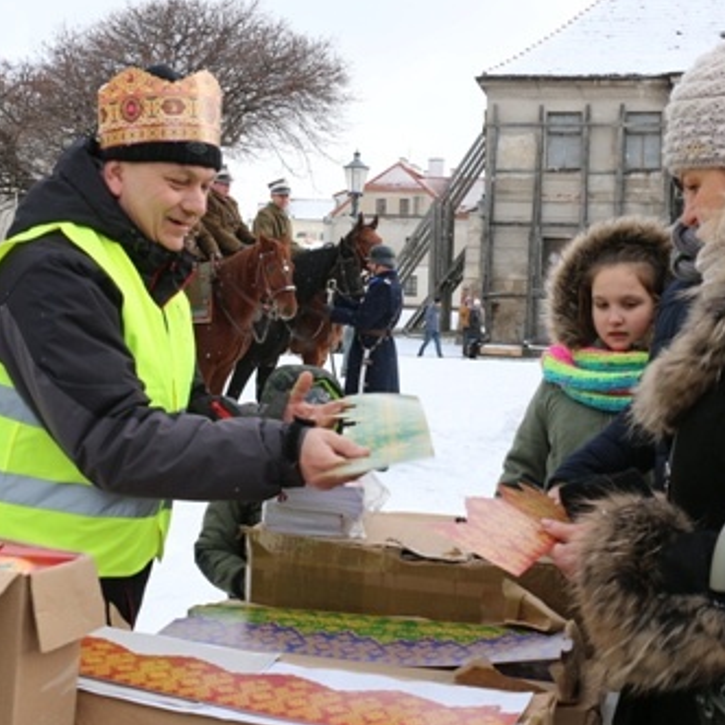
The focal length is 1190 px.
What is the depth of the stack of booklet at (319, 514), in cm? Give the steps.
Edge pixels: (260, 518), (364, 509)
Physical size ~ 22.7 cm
Size in pixels = sqrt((364 - 260)**2 + (518 - 509)**2) = 104 px
Distance = focal length * physical size / size in pixels = 1190 * 22.7 / 104 = 259.7 cm
